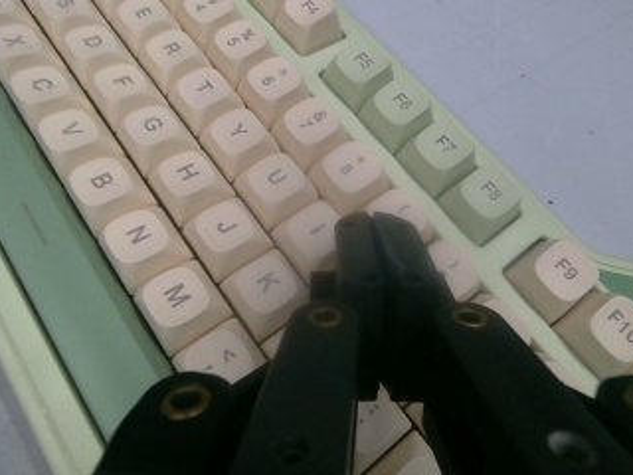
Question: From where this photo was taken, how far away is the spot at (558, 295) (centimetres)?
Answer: approx. 10.7 centimetres

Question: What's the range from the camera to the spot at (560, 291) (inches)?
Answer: approx. 4.2 inches

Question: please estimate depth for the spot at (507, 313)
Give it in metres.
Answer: approx. 0.107 metres

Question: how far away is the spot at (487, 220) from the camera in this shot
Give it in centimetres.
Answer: approx. 11.6 centimetres

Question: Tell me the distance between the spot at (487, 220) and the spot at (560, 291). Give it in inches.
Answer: approx. 1.0 inches

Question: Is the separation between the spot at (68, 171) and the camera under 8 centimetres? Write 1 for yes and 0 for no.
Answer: 0

